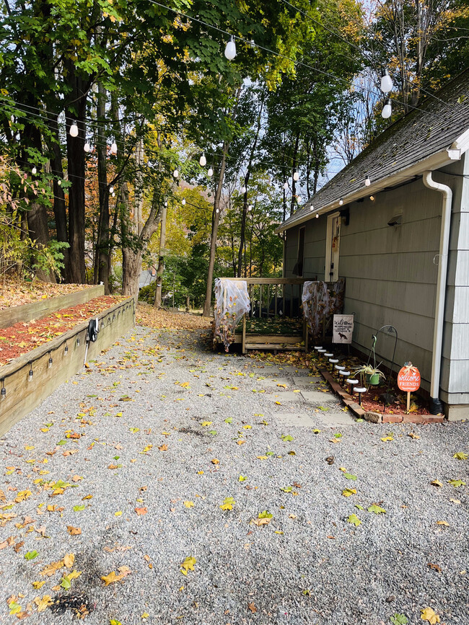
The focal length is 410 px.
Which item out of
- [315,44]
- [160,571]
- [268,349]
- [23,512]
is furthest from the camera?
[315,44]

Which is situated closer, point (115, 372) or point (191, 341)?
point (115, 372)

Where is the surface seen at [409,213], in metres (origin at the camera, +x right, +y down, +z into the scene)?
(2.30, -1.31, 5.43)

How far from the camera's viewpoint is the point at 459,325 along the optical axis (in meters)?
4.40

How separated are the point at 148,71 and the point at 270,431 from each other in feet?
27.2

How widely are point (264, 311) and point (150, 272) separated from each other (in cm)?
1294

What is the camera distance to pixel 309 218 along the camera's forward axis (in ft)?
30.9

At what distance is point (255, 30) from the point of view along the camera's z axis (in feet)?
26.4

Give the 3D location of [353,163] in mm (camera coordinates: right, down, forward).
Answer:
(3220, -4052, 11180)

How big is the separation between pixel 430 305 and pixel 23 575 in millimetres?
4551

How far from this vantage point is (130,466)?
11.5 feet

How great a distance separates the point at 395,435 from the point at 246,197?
18.5 meters

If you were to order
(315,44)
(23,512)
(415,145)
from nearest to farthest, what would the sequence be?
1. (23,512)
2. (415,145)
3. (315,44)

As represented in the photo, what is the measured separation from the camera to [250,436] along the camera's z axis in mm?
4191

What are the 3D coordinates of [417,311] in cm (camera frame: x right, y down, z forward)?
(228, -1, 513)

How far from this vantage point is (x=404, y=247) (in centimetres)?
554

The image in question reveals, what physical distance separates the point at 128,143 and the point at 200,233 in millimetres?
10986

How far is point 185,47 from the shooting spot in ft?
29.1

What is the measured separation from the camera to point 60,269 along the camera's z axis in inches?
437

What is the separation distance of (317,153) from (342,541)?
20285 millimetres

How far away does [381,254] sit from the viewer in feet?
20.7

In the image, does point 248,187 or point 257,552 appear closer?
point 257,552
